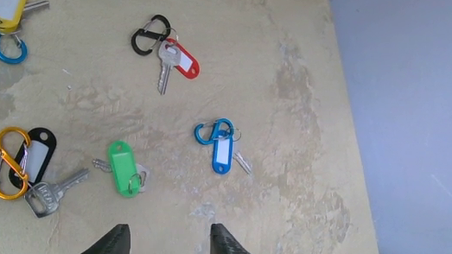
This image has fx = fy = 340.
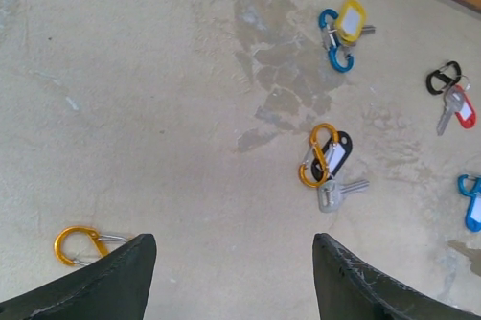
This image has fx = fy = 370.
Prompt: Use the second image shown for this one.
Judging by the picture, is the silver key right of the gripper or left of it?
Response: Right.

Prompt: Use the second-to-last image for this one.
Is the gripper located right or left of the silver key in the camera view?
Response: Right.

